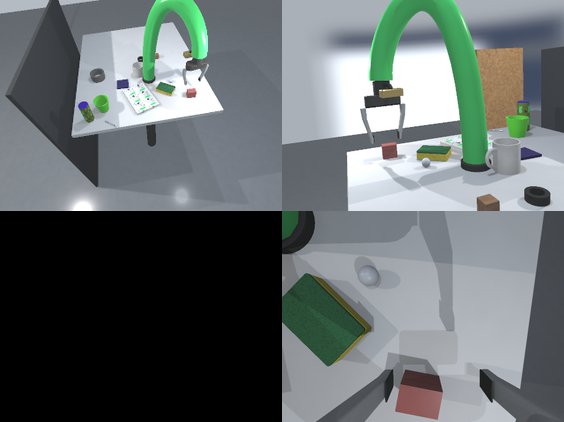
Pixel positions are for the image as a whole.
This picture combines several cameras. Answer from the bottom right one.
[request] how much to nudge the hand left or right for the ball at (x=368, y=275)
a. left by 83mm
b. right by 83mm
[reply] a
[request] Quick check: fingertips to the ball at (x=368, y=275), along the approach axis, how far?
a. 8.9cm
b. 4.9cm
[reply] b
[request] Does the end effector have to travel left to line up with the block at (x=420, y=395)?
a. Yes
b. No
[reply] a
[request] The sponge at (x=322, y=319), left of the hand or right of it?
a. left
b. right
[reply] a
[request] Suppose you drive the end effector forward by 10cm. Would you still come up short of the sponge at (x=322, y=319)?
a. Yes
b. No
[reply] b
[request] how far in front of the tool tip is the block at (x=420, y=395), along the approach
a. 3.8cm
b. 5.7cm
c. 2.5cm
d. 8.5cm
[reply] c
